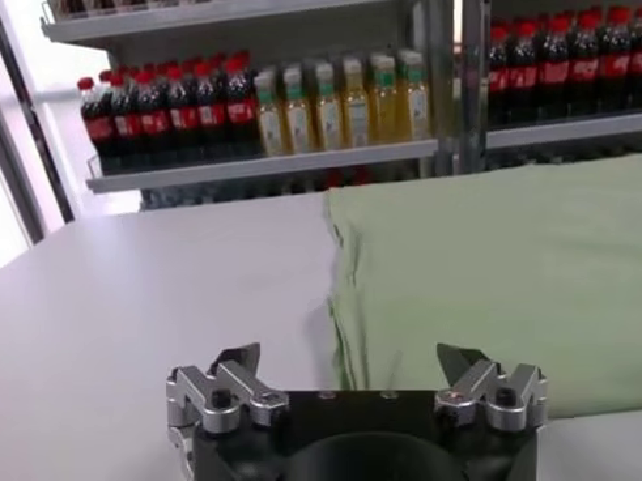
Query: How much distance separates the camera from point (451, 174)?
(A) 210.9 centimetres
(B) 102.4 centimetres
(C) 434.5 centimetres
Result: B
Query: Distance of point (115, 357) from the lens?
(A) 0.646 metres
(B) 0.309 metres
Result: B
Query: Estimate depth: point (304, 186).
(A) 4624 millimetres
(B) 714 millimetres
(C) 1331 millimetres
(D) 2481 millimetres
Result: C
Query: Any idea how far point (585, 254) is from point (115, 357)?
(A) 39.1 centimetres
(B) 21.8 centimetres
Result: A
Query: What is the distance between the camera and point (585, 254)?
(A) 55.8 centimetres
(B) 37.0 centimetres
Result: B
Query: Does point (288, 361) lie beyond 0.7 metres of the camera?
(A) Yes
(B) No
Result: B
